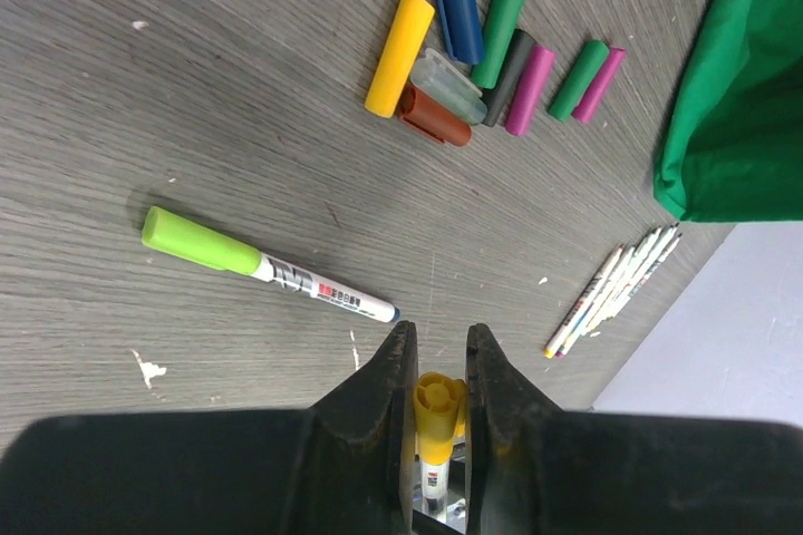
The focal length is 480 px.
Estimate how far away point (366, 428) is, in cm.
6.7
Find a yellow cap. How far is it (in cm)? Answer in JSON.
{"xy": [436, 395], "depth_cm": 13.0}
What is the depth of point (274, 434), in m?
0.034
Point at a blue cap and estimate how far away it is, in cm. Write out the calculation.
Location: (463, 38)
Edge pixels: (442, 35), (481, 27)
Apparent size = √((481 − 442)² + (35 − 27)²) = 40 px
Physical size ≈ 1.5 cm
Depth = focal length × physical size ÷ apparent size = 480 × 1.5 ÷ 40 = 18.0 cm
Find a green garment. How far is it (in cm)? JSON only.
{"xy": [791, 147], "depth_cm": 36.0}
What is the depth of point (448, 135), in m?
0.205
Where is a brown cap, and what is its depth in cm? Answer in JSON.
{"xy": [423, 114], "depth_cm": 18.9}
